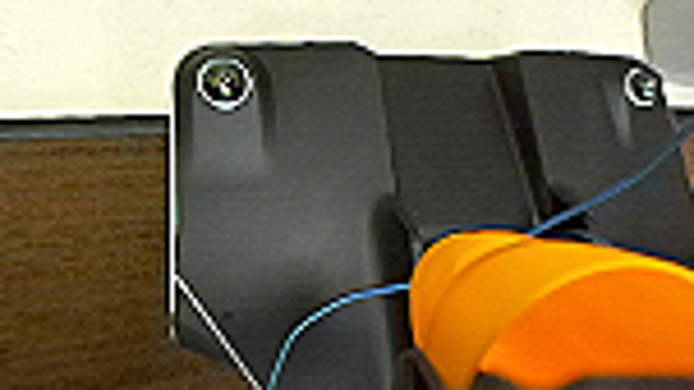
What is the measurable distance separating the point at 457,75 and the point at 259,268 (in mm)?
362

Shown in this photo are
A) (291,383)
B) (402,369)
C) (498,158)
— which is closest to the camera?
(402,369)

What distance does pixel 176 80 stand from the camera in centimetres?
42.6

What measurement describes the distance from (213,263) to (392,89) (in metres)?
0.301

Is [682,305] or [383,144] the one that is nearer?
[682,305]

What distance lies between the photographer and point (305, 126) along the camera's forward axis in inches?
17.76

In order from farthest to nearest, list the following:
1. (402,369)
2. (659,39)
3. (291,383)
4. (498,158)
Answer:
(659,39) > (498,158) > (291,383) > (402,369)

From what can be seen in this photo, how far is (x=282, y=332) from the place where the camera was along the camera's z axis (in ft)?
1.291

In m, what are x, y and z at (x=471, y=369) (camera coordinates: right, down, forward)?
(0.044, 0.062, 0.149)

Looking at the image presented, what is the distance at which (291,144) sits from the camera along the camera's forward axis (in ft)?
1.455

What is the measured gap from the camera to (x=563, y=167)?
0.510m

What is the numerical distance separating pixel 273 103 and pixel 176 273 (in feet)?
0.649

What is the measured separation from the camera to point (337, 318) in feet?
1.322

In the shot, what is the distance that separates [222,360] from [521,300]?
0.326 m

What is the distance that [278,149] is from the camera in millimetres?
440

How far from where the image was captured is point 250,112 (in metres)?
0.441

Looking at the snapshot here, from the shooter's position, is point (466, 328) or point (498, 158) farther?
point (498, 158)

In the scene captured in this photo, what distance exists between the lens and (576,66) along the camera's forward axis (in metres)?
0.552

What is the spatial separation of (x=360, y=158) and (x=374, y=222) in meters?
0.072

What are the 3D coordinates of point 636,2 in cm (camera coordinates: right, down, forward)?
(61.1, -40.8, 86.2)

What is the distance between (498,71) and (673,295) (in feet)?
1.489

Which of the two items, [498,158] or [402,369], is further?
[498,158]

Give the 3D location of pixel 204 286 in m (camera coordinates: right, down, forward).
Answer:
(-0.133, 0.086, 0.395)
